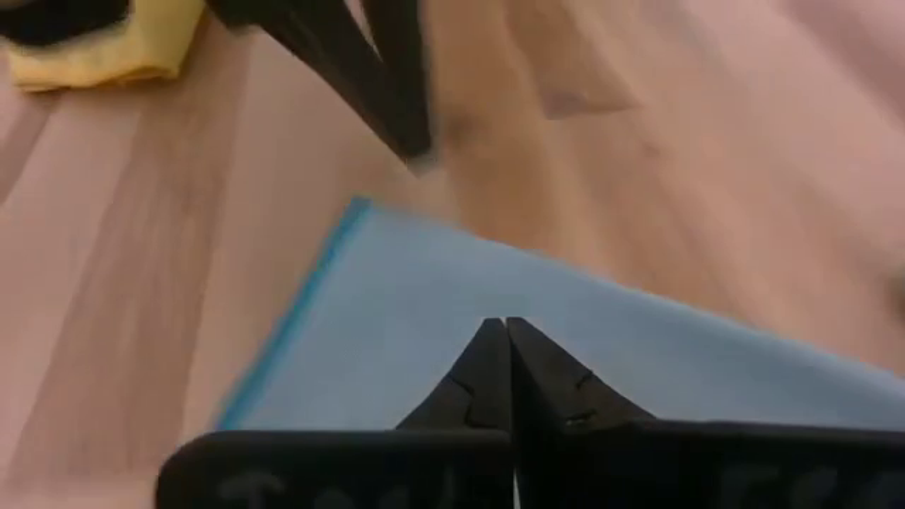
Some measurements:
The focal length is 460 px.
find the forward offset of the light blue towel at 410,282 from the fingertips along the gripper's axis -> 4.2cm
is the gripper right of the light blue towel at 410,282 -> yes
